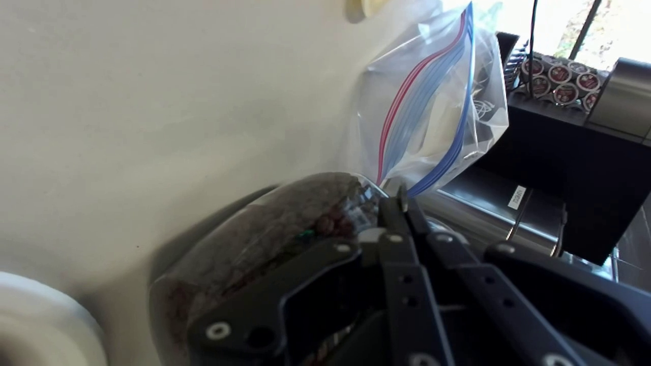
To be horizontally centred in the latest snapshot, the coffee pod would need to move left.
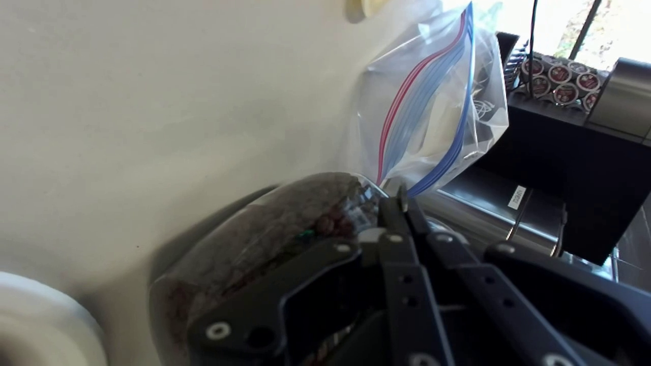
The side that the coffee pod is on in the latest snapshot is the right.
